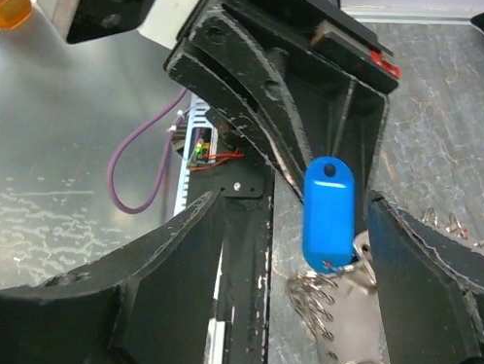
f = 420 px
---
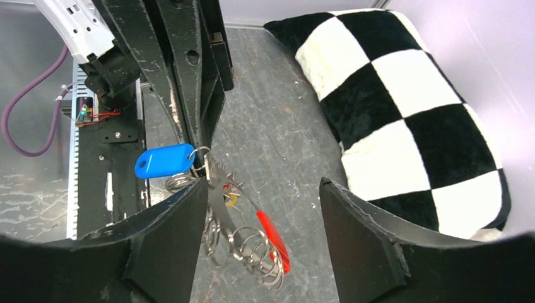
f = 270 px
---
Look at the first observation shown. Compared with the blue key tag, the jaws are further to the left in the image.
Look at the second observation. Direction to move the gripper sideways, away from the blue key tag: right.
